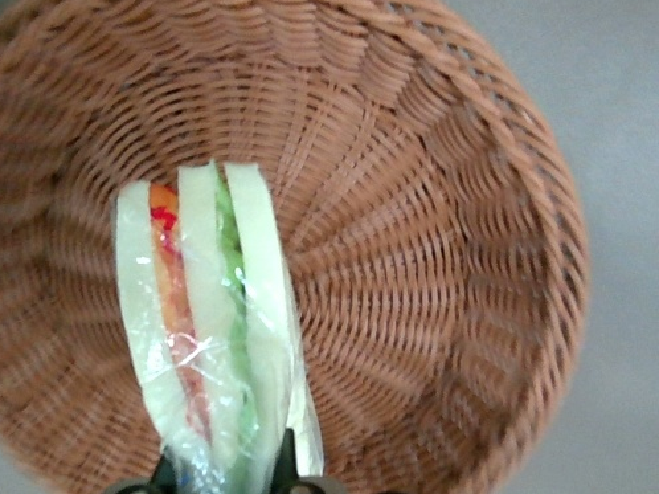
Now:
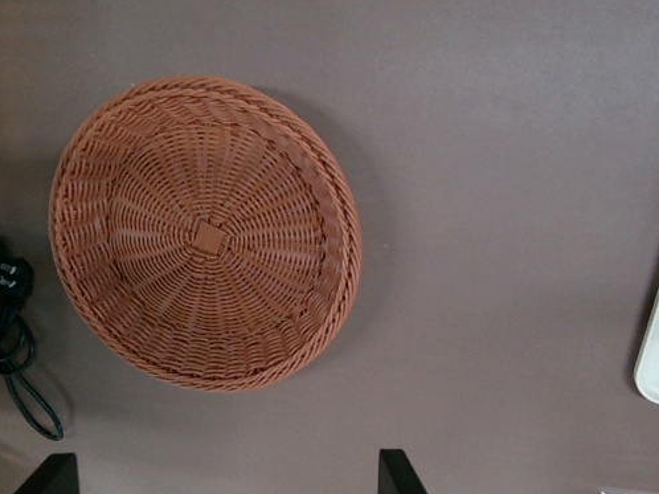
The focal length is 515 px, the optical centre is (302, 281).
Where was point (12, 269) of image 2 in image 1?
out of view
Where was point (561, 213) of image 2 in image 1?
out of view
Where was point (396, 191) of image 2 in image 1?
[596, 333]
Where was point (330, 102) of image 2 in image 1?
[577, 144]
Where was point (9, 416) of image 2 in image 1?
out of view
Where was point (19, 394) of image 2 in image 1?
out of view
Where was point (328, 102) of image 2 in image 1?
[574, 143]
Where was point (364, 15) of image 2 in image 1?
out of view
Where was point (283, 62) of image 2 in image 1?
[536, 31]
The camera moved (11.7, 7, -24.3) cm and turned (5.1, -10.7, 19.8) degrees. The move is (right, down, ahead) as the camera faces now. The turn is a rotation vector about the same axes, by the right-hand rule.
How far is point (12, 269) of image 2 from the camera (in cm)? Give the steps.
Same point in image 1: out of view, so can't triangulate
Depth ≈ 53.9 cm
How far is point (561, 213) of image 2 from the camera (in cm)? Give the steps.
Same point in image 1: out of view, so can't triangulate
Depth ≈ 46.1 cm
